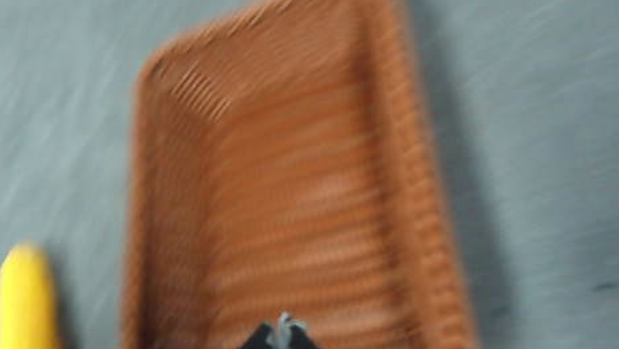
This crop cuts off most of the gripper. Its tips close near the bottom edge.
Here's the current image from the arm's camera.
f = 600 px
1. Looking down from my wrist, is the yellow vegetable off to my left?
yes
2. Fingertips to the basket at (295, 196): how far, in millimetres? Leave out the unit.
266
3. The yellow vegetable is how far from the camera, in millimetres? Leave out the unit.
434
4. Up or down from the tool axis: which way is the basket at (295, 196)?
down
